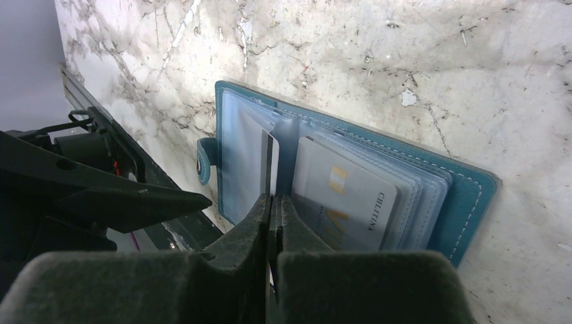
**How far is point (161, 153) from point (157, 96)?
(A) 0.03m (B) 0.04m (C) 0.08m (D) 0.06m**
(D) 0.06m

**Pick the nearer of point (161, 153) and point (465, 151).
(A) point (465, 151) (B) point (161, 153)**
(A) point (465, 151)

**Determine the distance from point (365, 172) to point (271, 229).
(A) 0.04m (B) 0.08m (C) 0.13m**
(A) 0.04m

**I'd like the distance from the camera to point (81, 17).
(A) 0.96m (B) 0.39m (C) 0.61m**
(B) 0.39m

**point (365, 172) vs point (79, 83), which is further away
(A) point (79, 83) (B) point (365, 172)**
(A) point (79, 83)

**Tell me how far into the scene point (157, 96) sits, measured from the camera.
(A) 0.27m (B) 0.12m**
(A) 0.27m

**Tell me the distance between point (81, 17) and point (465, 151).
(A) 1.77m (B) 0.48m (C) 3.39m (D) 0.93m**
(B) 0.48m

